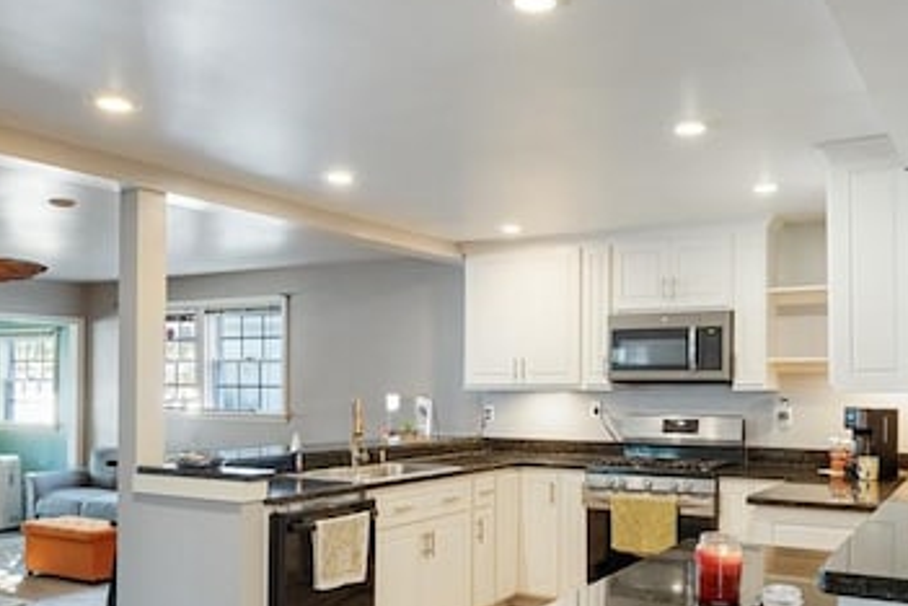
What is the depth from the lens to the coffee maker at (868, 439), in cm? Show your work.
Edges: (880, 407), (880, 481)
Physical size parallel to the image plane ≈ 38.2 cm
Size in pixels = 481 − 407 = 74 px
Focal length ≈ 850 px
Distance = focal length × physical size ÷ size in pixels = 850 × 38.2 ÷ 74 = 438.8 cm
